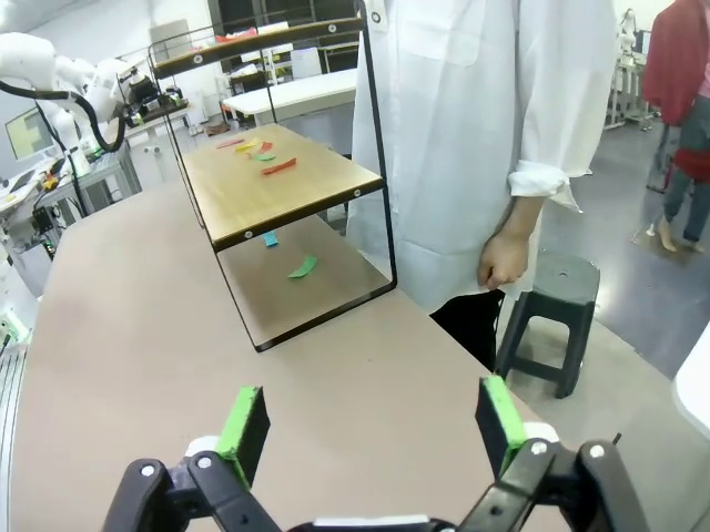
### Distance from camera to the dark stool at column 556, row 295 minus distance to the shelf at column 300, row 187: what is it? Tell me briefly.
My estimate is 65.7 cm.

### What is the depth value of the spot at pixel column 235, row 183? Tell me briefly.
50.2 cm, roughly.

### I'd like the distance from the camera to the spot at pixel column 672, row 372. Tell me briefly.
Roughly 116.1 cm.

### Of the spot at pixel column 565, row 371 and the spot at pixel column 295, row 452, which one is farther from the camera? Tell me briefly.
The spot at pixel column 565, row 371 is the farther one.

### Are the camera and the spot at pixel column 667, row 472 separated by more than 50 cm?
yes

